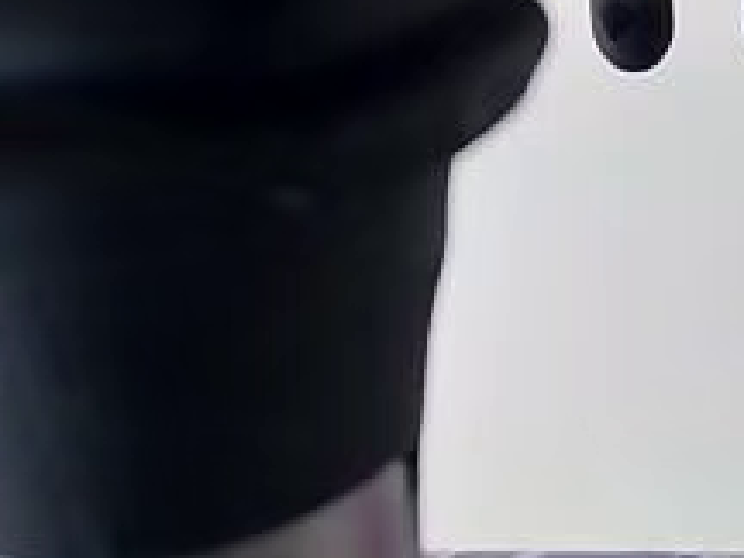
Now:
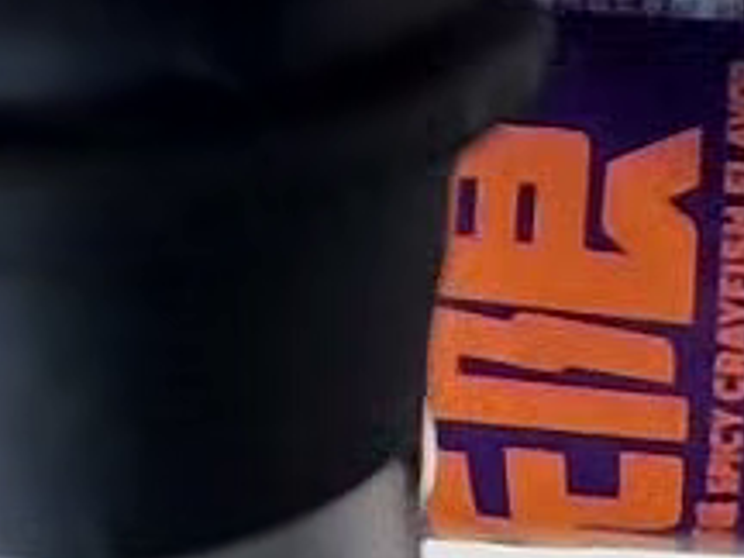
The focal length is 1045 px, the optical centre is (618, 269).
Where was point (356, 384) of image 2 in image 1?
on the gripper
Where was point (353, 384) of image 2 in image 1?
on the gripper
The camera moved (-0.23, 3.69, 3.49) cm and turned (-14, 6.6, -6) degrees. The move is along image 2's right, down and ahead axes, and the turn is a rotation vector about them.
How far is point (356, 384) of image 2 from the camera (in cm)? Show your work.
Same point in image 1: it moves with the camera, so can't triangulate
Depth ≈ 6.5 cm
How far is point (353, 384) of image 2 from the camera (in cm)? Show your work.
Same point in image 1: it moves with the camera, so can't triangulate
Depth ≈ 6.5 cm
